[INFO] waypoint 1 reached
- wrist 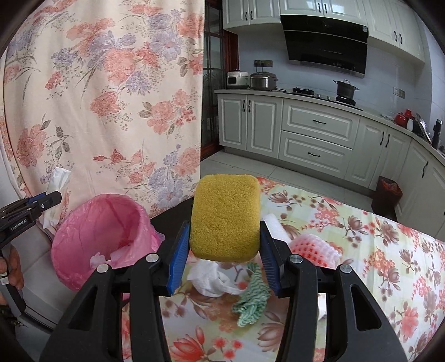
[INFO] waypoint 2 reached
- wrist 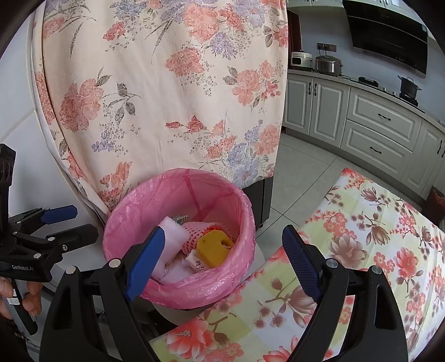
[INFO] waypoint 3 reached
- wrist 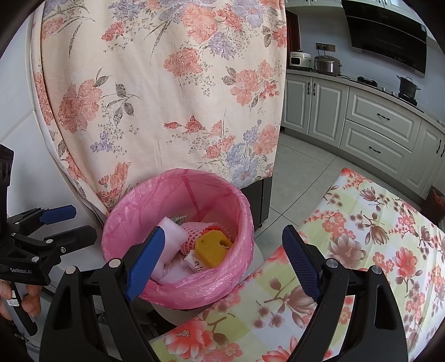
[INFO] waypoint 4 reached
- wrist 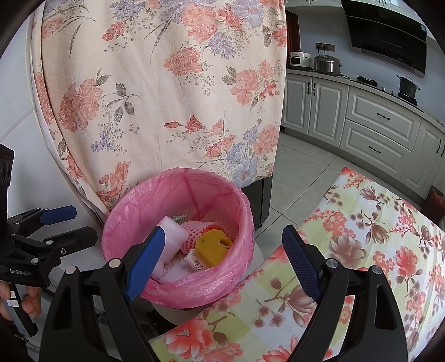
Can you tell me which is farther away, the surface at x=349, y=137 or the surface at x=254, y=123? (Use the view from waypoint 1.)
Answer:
the surface at x=254, y=123
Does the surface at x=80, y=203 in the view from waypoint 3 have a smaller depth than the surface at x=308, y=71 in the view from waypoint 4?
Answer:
yes
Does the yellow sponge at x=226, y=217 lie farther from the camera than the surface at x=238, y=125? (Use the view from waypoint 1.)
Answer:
no
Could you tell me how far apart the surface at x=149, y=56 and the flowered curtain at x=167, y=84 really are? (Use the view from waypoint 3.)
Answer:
roughly 7.7 cm
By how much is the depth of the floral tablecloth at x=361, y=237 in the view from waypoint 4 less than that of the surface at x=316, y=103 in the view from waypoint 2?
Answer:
112.9 cm
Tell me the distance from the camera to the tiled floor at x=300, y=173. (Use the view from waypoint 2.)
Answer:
roughly 134.5 cm
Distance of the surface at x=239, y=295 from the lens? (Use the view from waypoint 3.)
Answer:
roughly 20.9 cm
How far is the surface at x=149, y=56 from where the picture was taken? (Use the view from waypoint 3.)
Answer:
roughly 25.3 cm
